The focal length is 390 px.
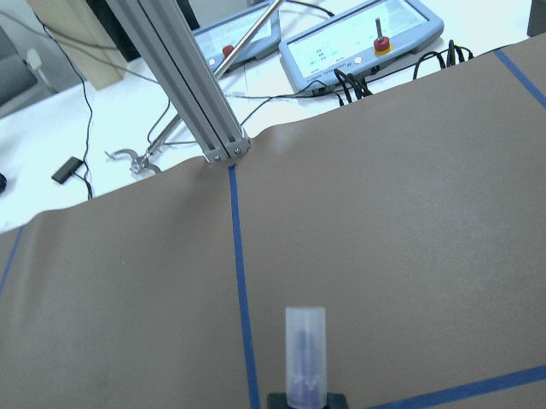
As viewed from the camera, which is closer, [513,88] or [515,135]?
[515,135]

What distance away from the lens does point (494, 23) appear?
2.657 feet

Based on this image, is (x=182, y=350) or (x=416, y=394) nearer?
(x=416, y=394)

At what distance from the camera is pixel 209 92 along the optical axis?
1.695ft

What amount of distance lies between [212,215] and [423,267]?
1.010ft

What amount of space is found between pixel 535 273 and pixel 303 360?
30.9 centimetres

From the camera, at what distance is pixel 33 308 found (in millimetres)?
610

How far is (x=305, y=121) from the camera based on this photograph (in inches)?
25.46

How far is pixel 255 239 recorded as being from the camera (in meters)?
0.54

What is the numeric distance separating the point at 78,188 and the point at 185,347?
25.26 inches

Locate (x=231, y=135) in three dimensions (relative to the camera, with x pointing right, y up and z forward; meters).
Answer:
(-0.059, 0.095, 0.556)

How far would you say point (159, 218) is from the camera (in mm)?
621

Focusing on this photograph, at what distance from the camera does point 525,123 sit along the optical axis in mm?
486

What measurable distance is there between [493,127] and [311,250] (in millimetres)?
281

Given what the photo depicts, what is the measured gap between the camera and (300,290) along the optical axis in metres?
0.46

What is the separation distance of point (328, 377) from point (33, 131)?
1378 millimetres

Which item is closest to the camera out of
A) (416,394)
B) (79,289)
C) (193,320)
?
(416,394)

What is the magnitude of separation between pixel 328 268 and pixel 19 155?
121.3 cm

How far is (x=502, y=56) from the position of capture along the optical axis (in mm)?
576

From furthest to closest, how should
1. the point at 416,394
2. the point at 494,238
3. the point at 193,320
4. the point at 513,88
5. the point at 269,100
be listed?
the point at 269,100 > the point at 513,88 > the point at 193,320 > the point at 494,238 > the point at 416,394

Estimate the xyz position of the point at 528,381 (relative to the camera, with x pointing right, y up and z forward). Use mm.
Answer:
(203, -142, 312)

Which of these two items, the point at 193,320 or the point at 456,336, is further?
the point at 193,320

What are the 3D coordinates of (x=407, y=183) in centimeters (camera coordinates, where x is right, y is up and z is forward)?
(17.0, 2.5, 49.8)
